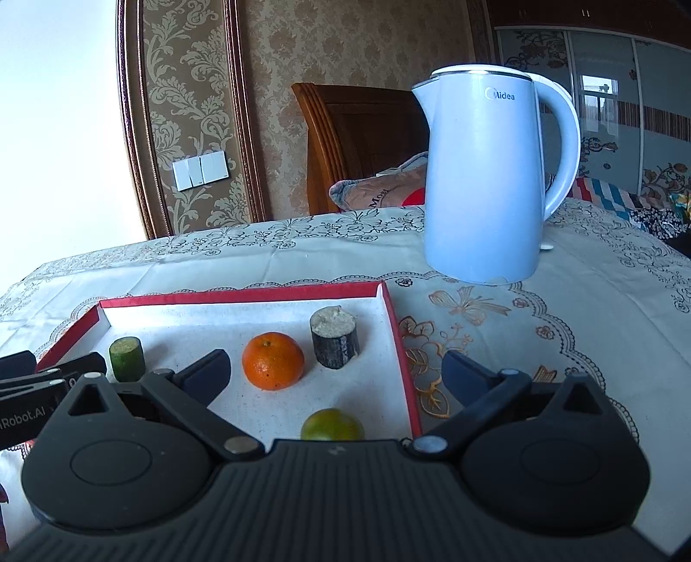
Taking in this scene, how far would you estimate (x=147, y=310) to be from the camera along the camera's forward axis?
0.968 feet

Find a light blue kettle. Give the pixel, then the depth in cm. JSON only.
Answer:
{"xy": [488, 173], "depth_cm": 28.8}

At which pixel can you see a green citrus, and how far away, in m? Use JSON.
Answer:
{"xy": [331, 426], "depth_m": 0.153}

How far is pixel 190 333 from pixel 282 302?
0.320ft

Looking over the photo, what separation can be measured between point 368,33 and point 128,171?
50.40 inches

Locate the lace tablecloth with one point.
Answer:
(562,311)

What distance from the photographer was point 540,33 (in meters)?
2.114

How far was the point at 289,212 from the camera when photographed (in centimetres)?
122.6

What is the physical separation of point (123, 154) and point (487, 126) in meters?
0.892

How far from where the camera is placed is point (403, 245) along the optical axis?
1.422 feet

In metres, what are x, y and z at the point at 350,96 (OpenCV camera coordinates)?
(0.064, -0.745, 1.217)

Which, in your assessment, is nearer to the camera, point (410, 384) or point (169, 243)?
point (410, 384)

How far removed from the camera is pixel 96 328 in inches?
11.12

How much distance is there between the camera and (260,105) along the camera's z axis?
102.0 centimetres

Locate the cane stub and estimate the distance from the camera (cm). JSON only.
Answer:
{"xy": [335, 337], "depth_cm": 22.1}

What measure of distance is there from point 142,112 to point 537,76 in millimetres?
917

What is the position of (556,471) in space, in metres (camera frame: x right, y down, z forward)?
(0.041, 0.036, 0.040)

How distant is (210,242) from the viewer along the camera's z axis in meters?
0.533

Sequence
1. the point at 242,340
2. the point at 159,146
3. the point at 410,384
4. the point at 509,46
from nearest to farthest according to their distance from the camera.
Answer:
1. the point at 410,384
2. the point at 242,340
3. the point at 159,146
4. the point at 509,46

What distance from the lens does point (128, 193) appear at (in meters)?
0.765

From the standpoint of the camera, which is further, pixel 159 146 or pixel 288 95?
pixel 288 95
